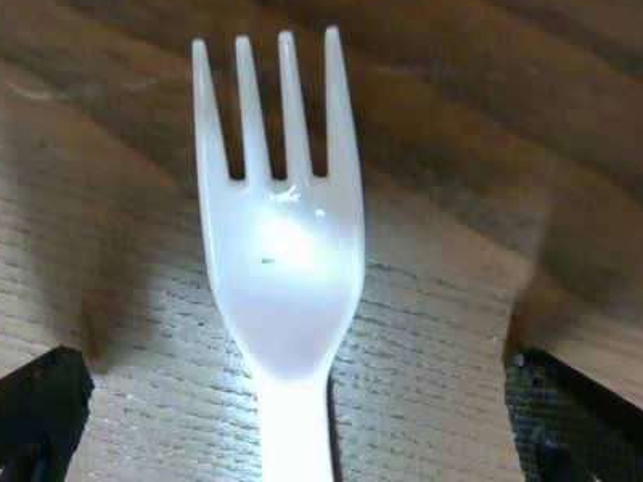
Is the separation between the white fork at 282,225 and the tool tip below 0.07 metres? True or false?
true

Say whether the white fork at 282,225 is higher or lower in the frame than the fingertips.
higher

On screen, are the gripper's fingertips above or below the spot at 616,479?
above

